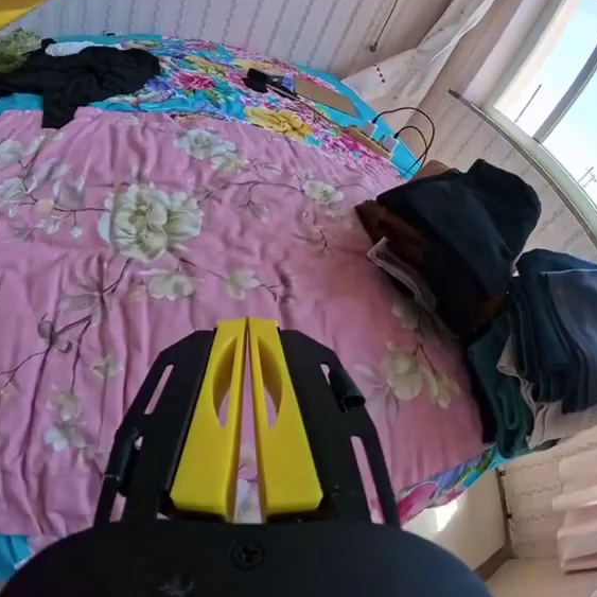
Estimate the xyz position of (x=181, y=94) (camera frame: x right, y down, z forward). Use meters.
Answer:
(-0.375, -0.723, 0.862)

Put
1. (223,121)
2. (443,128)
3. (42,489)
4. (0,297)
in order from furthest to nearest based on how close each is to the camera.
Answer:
(443,128) → (223,121) → (0,297) → (42,489)

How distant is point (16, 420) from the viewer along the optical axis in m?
0.23

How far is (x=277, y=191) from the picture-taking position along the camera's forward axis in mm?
671

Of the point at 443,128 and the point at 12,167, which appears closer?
the point at 12,167

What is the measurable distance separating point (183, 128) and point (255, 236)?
416 millimetres

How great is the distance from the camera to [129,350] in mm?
353

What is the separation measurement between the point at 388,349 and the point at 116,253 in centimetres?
50.8

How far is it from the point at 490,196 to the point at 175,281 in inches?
25.51

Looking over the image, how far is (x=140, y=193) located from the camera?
51.6 centimetres

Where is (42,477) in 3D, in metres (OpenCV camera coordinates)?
(-0.284, 0.202, 0.216)

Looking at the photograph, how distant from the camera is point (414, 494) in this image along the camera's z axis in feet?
1.42

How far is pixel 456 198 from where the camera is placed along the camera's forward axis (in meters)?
0.55

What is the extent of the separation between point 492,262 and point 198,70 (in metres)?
1.31

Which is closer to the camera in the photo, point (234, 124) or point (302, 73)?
point (234, 124)

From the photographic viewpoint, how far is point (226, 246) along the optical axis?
0.52 m

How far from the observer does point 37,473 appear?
0.22 meters

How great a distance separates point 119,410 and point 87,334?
0.12 m

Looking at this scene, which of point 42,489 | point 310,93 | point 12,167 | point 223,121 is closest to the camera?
point 42,489

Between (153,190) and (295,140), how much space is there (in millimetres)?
562

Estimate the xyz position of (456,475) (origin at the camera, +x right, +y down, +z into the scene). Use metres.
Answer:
(0.325, 0.334, 0.488)

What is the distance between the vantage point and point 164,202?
52.7 centimetres

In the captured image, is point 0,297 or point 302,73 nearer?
point 0,297
